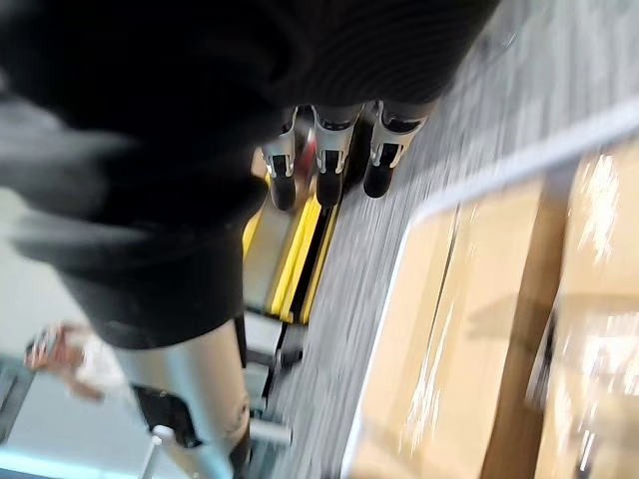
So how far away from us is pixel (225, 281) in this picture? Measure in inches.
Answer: 3.1 inches
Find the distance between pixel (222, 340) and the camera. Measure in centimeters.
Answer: 8.1 centimeters
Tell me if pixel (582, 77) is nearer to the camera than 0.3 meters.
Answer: no
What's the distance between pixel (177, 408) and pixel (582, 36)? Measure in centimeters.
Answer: 127.8 centimeters
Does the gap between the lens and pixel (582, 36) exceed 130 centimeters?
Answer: no
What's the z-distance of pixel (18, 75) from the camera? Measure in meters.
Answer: 0.042 meters
